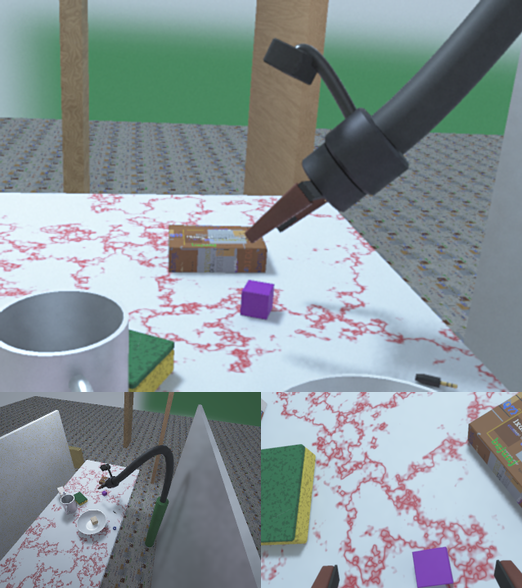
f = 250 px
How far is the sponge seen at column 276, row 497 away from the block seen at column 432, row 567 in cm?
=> 16.6 cm.
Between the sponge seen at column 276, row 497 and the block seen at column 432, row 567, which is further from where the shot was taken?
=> The sponge.
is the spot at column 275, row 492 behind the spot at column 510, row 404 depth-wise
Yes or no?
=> Yes.
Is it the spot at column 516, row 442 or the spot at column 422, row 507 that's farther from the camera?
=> The spot at column 422, row 507.
